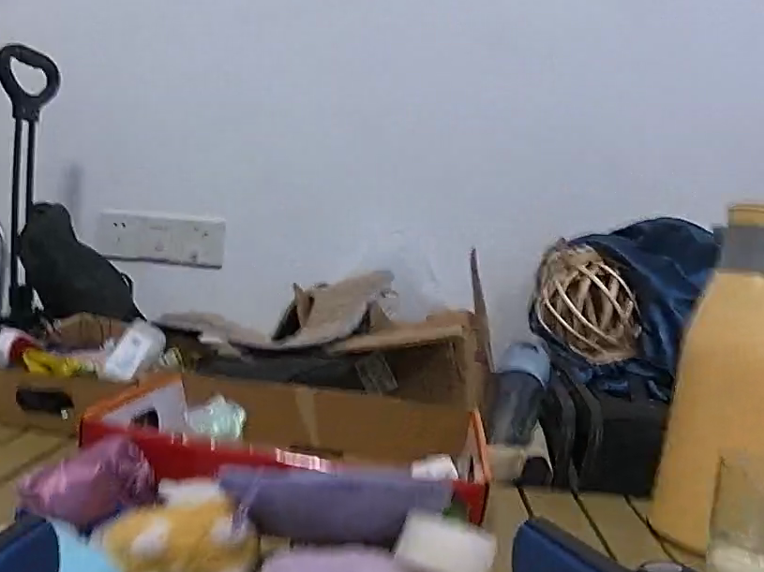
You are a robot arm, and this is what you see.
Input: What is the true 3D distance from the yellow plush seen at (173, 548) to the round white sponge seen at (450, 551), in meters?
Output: I'd say 0.166 meters.
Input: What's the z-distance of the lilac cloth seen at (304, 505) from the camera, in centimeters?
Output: Around 41.2 centimeters.
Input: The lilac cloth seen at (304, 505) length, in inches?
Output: around 4.9 inches
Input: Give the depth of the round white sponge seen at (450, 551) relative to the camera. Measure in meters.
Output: 0.380 meters.
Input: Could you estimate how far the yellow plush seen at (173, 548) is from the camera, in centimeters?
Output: About 41.4 centimeters.
